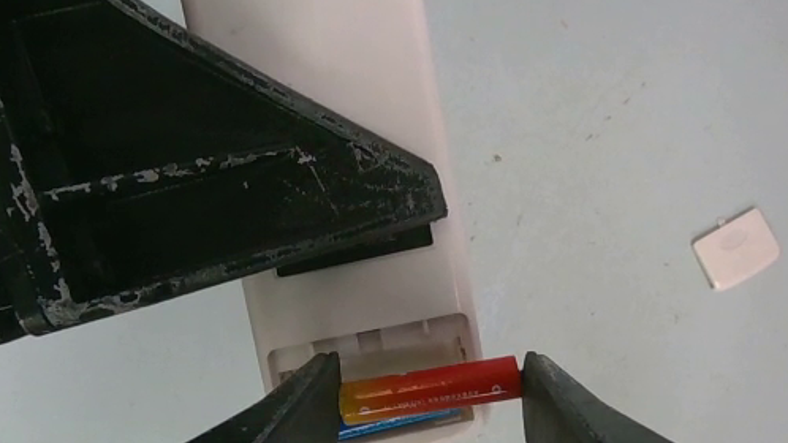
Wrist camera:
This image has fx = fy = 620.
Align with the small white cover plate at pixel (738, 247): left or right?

right

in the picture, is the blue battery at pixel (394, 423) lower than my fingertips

yes

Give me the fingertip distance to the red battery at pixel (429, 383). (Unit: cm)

about 0.6 cm

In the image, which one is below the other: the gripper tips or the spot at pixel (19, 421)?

the spot at pixel (19, 421)

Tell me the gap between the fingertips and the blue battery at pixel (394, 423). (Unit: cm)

about 1.8 cm

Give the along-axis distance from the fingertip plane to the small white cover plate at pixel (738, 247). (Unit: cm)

about 17.8 cm

